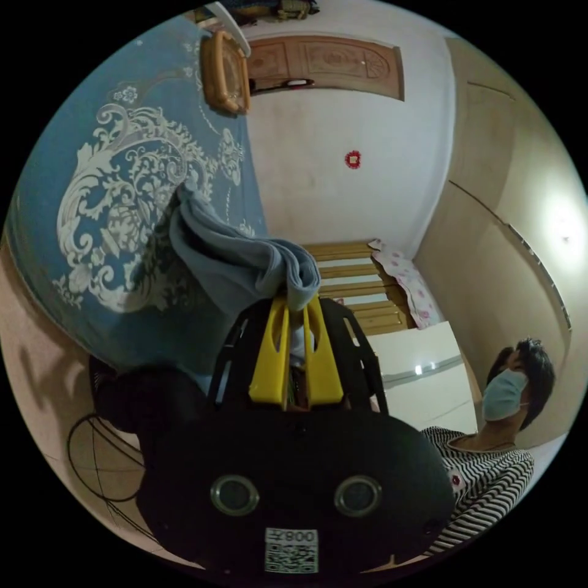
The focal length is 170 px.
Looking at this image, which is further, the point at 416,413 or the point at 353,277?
the point at 353,277

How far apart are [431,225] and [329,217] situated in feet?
6.864

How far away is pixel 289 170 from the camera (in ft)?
6.603

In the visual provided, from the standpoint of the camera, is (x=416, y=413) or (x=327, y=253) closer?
(x=416, y=413)

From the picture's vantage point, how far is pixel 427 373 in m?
1.533

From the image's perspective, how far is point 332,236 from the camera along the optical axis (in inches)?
118.07

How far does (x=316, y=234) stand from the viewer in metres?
2.969

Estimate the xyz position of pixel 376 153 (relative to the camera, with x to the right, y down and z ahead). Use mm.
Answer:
(1122, -2045, 1725)

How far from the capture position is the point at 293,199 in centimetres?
240.1

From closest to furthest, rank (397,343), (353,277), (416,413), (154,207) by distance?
(154,207) < (416,413) < (397,343) < (353,277)

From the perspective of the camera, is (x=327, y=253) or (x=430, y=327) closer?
(x=430, y=327)

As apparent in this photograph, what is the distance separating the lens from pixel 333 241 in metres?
3.082

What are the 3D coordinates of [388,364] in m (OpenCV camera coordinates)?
(1.033, 0.729, 1.696)

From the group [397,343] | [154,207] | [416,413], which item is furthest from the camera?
[397,343]

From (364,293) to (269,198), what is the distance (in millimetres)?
2029

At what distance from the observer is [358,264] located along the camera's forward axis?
2749mm

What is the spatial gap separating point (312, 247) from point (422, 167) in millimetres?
2404

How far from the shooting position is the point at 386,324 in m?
2.063

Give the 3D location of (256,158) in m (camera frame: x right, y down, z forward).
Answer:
(-0.537, -1.895, 1.825)

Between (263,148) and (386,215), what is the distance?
2243 millimetres

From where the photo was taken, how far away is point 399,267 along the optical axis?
2.480 meters

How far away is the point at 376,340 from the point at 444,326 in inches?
41.81

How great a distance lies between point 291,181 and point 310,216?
67.4 cm
